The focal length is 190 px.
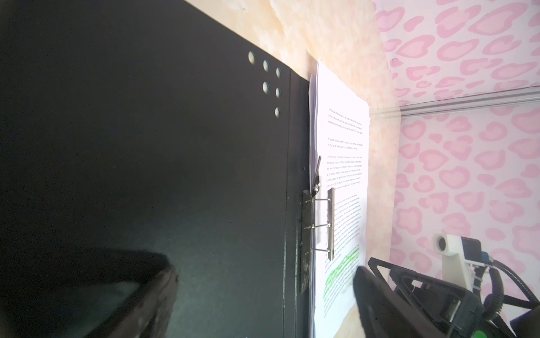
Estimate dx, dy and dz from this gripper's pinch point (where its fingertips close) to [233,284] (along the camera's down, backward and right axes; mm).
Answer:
(22, -32, -19)

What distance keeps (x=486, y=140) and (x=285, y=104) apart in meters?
0.795

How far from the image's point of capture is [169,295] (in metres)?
0.088

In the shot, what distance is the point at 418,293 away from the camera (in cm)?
27.6

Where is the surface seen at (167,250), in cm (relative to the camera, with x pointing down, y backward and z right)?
(3.8, -9.4, -4.8)

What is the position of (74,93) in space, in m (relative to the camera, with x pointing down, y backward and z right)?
(-0.025, -0.068, -0.068)

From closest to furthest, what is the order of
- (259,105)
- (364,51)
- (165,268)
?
1. (165,268)
2. (259,105)
3. (364,51)

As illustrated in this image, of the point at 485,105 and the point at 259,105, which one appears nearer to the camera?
the point at 259,105

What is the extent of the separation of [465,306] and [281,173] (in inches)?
11.38

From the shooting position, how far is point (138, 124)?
0.083m

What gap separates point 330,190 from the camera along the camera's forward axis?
0.205m

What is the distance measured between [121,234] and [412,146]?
34.67 inches

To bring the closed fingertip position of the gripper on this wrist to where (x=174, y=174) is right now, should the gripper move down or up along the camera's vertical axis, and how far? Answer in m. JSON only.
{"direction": "up", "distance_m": 0.048}

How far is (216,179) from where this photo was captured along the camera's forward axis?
11.4cm

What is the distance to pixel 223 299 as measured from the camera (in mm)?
121

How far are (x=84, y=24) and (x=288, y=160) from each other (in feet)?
0.457

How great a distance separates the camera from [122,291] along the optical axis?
0.081 meters

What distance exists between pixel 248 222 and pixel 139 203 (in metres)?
0.070

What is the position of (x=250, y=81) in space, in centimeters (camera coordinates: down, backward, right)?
(-5.7, -13.2, -0.9)

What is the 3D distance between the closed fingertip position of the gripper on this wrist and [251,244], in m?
0.044

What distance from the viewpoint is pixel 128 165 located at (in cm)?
8.1

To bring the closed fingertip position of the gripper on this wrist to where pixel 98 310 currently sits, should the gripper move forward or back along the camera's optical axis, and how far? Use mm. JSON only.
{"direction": "back", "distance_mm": 19}

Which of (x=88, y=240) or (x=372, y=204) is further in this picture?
(x=372, y=204)

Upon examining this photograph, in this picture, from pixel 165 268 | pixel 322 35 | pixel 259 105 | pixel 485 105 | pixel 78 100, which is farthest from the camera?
pixel 485 105

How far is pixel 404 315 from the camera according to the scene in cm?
6.3

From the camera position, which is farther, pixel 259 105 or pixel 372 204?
pixel 372 204

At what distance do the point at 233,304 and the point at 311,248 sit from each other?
100 mm
